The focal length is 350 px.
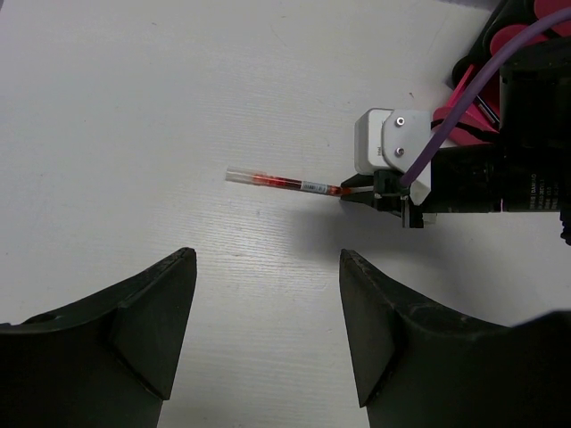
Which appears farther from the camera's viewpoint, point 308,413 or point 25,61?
point 25,61

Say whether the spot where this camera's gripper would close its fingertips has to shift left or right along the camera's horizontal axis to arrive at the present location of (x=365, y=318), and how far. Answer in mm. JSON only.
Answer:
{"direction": "right", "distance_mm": 31}

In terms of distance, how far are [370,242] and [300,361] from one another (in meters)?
0.150

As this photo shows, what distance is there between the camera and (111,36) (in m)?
0.417

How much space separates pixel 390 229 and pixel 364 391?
12.51 inches

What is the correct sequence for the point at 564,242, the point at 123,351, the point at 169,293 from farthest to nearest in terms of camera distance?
the point at 564,242 > the point at 169,293 > the point at 123,351

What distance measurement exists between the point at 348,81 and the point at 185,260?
389 millimetres

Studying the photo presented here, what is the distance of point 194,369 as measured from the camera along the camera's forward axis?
1.102 ft

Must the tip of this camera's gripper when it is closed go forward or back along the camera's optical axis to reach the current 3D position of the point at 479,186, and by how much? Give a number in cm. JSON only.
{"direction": "forward", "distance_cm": 11.8}

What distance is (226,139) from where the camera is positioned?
1.320 ft

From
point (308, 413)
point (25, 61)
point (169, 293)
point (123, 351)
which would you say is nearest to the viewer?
point (123, 351)

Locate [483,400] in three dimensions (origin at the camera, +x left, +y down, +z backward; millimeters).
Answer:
(-29, 26, -49)

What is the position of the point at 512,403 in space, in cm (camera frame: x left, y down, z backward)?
(-2.9, 2.3, -4.3)

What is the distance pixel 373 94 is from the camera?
1.468 feet

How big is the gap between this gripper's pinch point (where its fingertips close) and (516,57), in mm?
210

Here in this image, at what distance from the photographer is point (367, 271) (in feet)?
0.369

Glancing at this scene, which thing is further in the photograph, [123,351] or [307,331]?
[307,331]

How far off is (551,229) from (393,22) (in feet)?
1.129

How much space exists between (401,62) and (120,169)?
382 millimetres

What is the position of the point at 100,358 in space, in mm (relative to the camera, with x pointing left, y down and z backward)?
(37, 29, -72)

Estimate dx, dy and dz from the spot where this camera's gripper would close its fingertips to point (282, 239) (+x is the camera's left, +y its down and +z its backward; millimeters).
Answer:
(-9, 7, -232)

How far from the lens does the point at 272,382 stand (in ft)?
1.126

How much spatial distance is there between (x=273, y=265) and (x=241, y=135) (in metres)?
0.154

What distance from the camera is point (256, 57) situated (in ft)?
1.434

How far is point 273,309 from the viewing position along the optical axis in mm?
361

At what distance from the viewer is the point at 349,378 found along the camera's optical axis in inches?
13.94

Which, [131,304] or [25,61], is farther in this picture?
[25,61]
